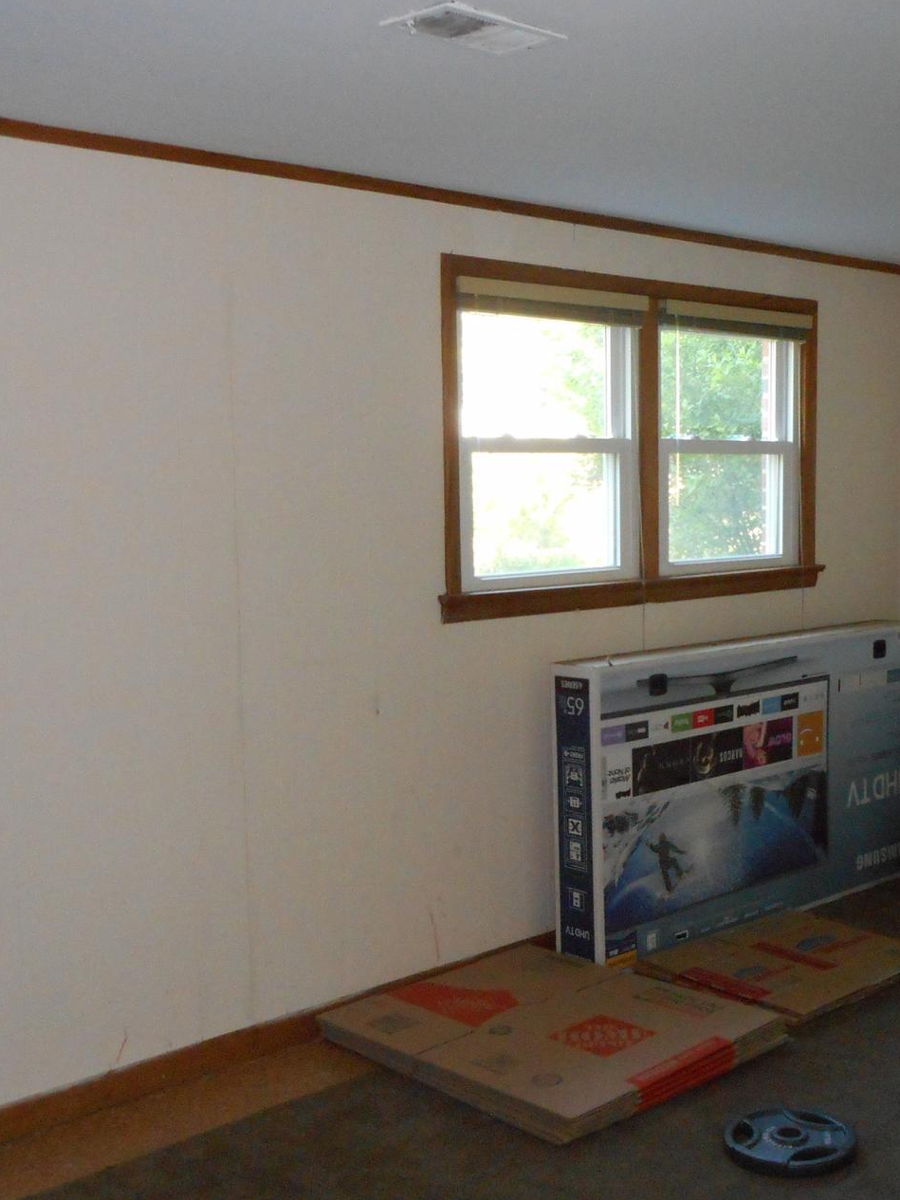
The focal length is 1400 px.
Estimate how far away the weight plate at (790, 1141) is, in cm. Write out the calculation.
Endpoints: (723, 1134), (856, 1151)
Real size ≈ 29.9 cm
Apparent size = √((856 - 723)² + (1151 - 1134)²) = 134 px
Depth = focal length · real size / apparent size = 1400 · 29.9 / 134 = 312.4 cm
